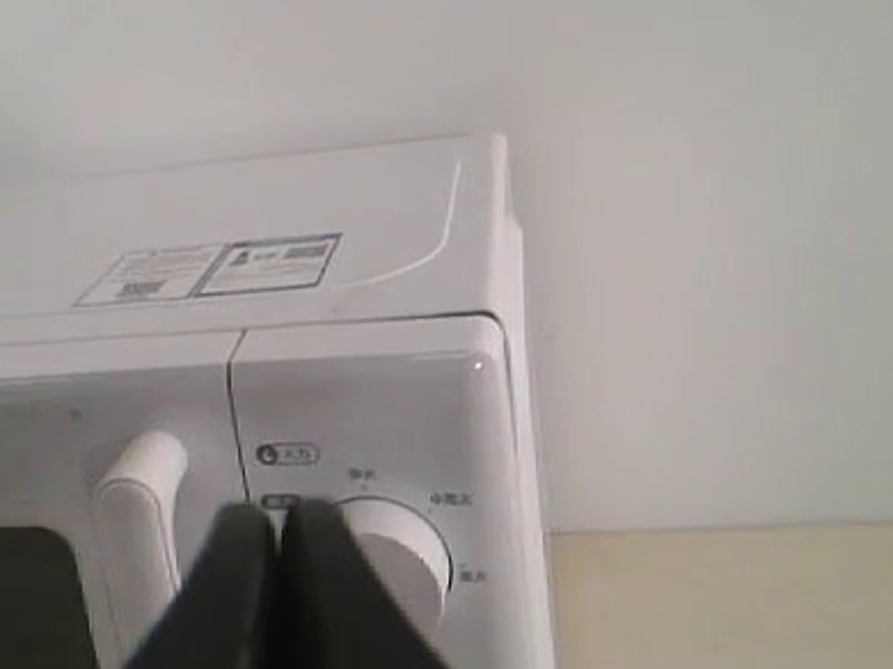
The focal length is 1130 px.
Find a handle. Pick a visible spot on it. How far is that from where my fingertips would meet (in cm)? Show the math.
Where the fingertips would meet: at (279, 580), depth ≈ 12.0 cm
Handle: at (143, 514), depth ≈ 31.7 cm
Forward = object depth - fingertip depth = 31.7 - 12.0 = 19.7 cm
Right of the fingertips ≈ -3.9 cm
Down from the fingertips ≈ 3.4 cm
Straight-line distance = sqrt(forward^2 + right^2 + down^2) = sqrt(19.7^2 + (-3.9)^2 + 3.4^2) = 20.4 cm
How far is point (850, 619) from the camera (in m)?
0.566
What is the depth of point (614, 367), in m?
0.638
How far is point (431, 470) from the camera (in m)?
0.329
